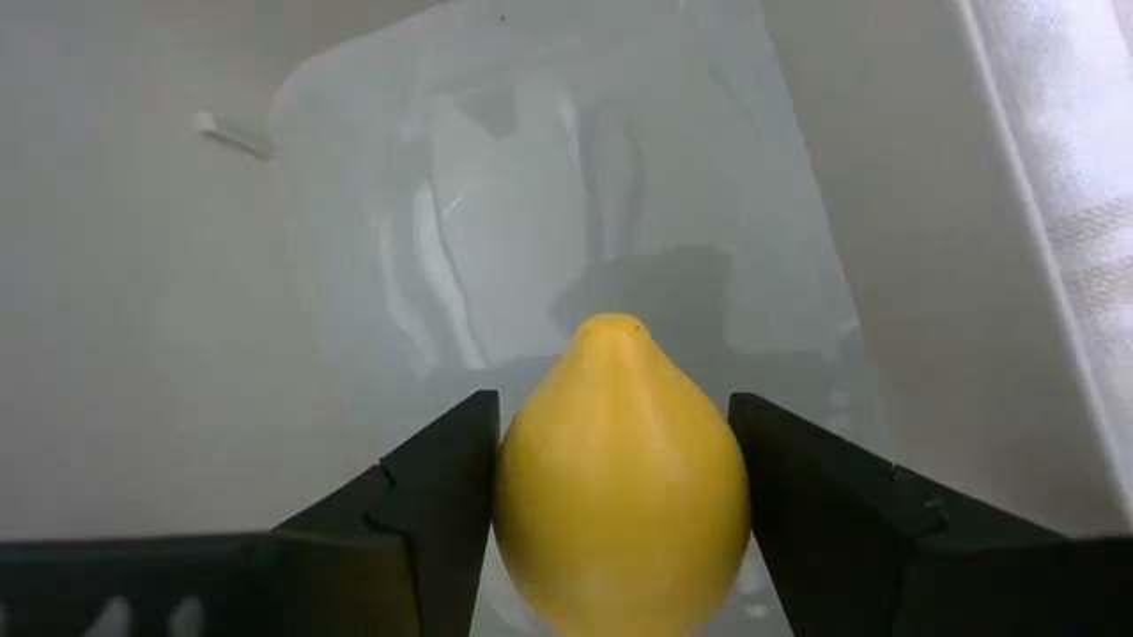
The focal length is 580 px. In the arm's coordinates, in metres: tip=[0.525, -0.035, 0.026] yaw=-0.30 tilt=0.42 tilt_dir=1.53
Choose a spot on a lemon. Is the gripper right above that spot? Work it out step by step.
Lemon: pixel (620, 476)
Spot straight below the gripper: (624, 423)
Offset right in the image ≈ 0.000 m
Offset up in the image ≈ -0.004 m
Image right, in the arm's axes = (cos(yaw), sin(yaw)) = (cos(-0.30), sin(-0.30)) = (0.955, -0.296)
Image up, in the arm's axes = (-sin(yaw), cos(yaw)) = (0.296, 0.955)
Move = offset right × image right + offset up × image up = 0.000 × (0.955, -0.296) + (-0.004) × (0.296, 0.955) = (-0.001, -0.004) m
Target = tip + move = (0.525, -0.035) + (-0.001, -0.004) = (0.524, -0.039) m
Distance to move = √((-0.001)² + (-0.004)²) = 0.004 m
Lined up (within 0.02 m)? 0.004 < 0.02, so yes
